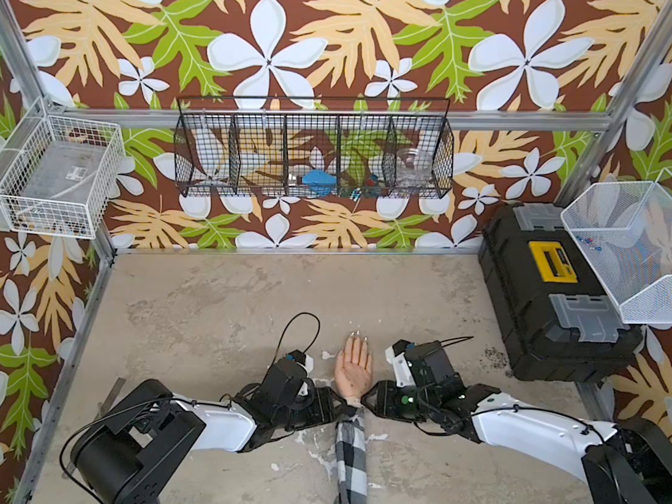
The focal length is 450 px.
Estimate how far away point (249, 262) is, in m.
1.21
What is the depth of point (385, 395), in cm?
79.3
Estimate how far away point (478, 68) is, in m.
0.88
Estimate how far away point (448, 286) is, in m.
1.16
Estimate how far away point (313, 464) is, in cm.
87.5
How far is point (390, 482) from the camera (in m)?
0.85
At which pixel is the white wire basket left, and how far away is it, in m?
(56, 175), 0.869 m
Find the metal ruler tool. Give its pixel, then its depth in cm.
(105, 407), 95.0 cm
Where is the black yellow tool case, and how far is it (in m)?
(557, 321), 0.869 m
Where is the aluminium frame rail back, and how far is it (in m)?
(146, 119), 0.937 m
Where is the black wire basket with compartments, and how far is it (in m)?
(271, 147), 1.002 m
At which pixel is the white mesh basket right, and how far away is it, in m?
(656, 253), 0.845 m
